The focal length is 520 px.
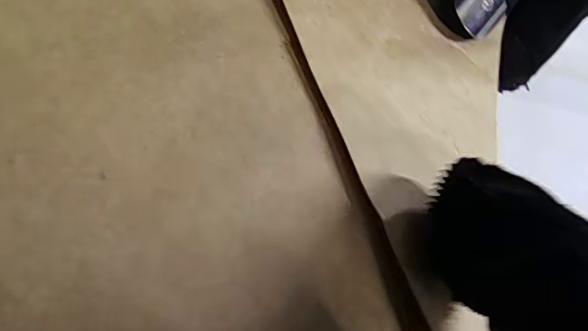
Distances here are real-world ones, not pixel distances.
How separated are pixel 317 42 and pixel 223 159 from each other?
0.131 ft

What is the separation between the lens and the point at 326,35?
0.12 metres

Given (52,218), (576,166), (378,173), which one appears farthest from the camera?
(576,166)

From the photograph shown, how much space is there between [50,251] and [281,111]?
50 mm

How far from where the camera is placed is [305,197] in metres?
0.10

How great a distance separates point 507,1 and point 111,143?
12.2 cm

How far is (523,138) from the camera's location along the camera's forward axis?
0.54m

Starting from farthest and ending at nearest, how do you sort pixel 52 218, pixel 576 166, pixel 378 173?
pixel 576 166 > pixel 378 173 > pixel 52 218

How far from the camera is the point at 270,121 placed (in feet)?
0.34

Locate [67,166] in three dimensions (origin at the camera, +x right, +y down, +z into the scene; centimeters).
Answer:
(-3.5, 0.1, 8.5)

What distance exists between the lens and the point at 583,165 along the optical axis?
1.726 ft

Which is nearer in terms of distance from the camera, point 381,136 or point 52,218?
point 52,218

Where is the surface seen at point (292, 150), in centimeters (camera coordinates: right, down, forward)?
(0.0, -0.3, 10.4)

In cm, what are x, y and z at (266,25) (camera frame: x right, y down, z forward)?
(-0.5, -2.9, 11.7)

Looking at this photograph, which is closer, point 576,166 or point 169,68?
point 169,68

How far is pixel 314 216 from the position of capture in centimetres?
9.8

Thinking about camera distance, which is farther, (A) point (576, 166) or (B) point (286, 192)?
(A) point (576, 166)

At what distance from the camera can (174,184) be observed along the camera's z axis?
9.0 cm

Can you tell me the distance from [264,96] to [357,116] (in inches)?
0.84

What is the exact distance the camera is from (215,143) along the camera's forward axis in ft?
0.32

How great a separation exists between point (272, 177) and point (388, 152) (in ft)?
0.10

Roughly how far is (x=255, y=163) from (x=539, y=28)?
120mm

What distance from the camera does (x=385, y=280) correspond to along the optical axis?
0.320 feet
